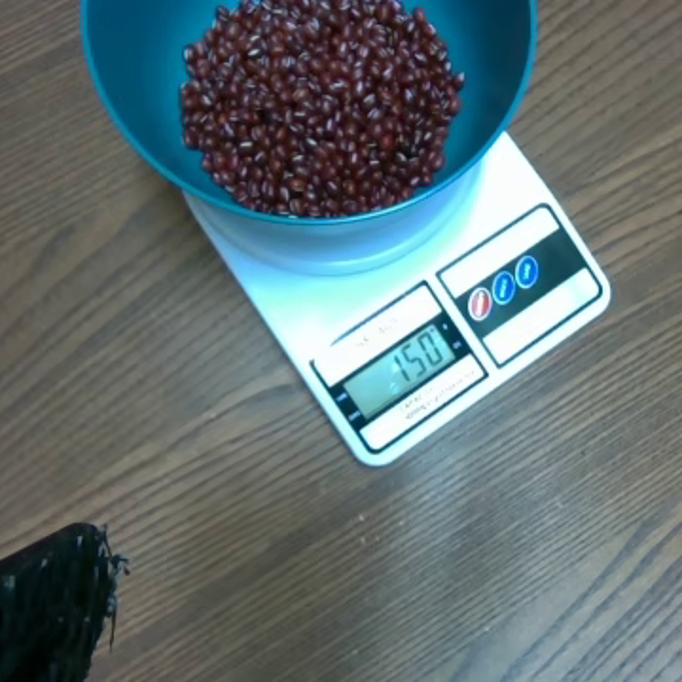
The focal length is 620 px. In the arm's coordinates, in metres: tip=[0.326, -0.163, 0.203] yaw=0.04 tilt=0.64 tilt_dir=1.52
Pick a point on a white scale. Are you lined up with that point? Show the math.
White scale: at (415, 302)
Where the gripper would land, going straight down: (379, 489)
Gap right in the image ~ 0.016 m
Gap up in the image ~ 0.088 m
Image right, in the arm's axes = (cos(yaw), sin(yaw)) = (cos(0.04), sin(0.04)) = (0.999, 0.040)
Image up, in the arm's axes = (-sin(yaw), cos(yaw)) = (-0.040, 0.999)
Move = gap right * image right + gap up * image up = 0.016 * (0.999, 0.040) + 0.088 * (-0.040, 0.999) = (0.012, 0.089) m
Goal = tip + move = (0.326, -0.163) + (0.012, 0.089) = (0.338, -0.074) m
Distance to move = sqrt(0.012**2 + 0.089**2) = 0.090 m
Lined up (within 0.02 m)? 0.090 >= 0.02, so no
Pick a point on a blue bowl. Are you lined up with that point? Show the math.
Blue bowl: at (137, 35)
Where the gripper would land, going straight down: (379, 489)
Gap right in the image ~ -0.102 m
Gap up in the image ~ 0.180 m
Image right, in the arm's axes = (cos(yaw), sin(yaw)) = (cos(0.04), sin(0.04)) = (0.999, 0.040)
Image up, in the arm's axes = (-sin(yaw), cos(yaw)) = (-0.040, 0.999)
Move = gap right * image right + gap up * image up = -0.102 * (0.999, 0.040) + 0.180 * (-0.040, 0.999) = (-0.109, 0.176) m
Goal = tip + move = (0.326, -0.163) + (-0.109, 0.176) = (0.217, 0.013) m
Distance to move = sqrt((-0.109)**2 + 0.176**2) = 0.207 m
Lined up (within 0.02 m)? 0.207 >= 0.02, so no
